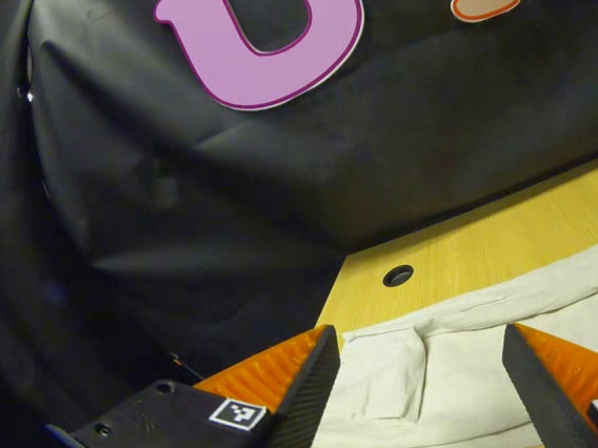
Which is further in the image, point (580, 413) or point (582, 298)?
point (582, 298)

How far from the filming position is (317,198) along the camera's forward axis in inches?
20.59

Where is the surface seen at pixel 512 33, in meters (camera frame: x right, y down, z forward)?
(0.249, -0.278, 0.296)

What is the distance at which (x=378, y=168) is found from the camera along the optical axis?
1.530 feet

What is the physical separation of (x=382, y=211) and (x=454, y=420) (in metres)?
0.38

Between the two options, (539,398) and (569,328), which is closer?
(539,398)

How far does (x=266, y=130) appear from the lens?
464 mm

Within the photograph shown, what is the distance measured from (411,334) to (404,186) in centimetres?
25.1

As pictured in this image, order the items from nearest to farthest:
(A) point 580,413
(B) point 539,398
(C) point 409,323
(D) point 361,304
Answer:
1. (A) point 580,413
2. (B) point 539,398
3. (C) point 409,323
4. (D) point 361,304

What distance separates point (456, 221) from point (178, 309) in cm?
58.1

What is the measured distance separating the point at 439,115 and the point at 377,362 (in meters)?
0.36

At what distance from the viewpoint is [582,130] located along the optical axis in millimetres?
345

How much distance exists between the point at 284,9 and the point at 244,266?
474 millimetres

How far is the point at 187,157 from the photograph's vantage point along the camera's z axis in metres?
0.52

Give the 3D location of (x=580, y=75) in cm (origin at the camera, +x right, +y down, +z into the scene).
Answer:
(36.9, -23.3, 29.5)

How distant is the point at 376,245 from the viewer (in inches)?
23.24

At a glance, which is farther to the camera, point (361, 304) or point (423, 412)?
point (361, 304)

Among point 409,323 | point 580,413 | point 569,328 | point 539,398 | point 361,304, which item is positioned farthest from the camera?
point 361,304

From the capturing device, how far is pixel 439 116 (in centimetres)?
39.4

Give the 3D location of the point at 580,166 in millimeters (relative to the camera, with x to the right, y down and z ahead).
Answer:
(461, -101, 407)

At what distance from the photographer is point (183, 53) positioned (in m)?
0.42

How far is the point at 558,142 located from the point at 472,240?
0.22 m

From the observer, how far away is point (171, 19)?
39.9cm
